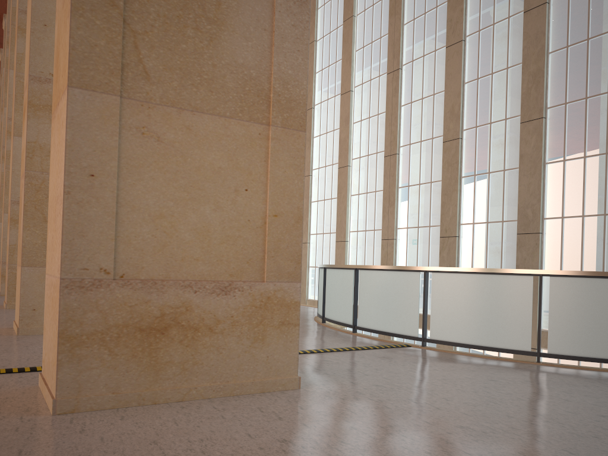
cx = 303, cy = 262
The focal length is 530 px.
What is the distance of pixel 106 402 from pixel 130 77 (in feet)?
12.1

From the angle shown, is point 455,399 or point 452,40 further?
point 452,40

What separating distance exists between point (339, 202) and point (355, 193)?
110 centimetres

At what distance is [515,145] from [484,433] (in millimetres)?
13616

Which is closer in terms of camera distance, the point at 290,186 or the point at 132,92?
the point at 132,92

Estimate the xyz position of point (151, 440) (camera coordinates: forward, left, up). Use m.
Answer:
(4.90, 1.43, -1.66)

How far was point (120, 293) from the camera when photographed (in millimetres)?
5953

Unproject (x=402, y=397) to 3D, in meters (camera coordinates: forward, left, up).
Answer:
(6.89, -1.29, -1.77)

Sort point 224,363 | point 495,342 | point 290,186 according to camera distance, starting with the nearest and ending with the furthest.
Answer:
point 224,363 < point 290,186 < point 495,342

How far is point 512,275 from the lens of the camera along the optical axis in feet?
33.5

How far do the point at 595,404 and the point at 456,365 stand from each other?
9.07ft

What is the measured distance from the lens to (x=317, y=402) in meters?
6.47

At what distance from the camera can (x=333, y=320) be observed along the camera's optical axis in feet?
48.3

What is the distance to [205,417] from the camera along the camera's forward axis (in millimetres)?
5683

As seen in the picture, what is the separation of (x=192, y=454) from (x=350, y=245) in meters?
20.1

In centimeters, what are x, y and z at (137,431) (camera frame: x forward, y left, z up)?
(513, 163, -165)

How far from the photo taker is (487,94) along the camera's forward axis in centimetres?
1790

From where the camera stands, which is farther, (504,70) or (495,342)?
(504,70)

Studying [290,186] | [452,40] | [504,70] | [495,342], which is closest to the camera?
[290,186]

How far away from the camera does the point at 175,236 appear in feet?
20.7

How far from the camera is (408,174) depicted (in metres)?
21.1

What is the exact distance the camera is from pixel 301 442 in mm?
4997

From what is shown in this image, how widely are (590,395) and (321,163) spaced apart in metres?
20.6
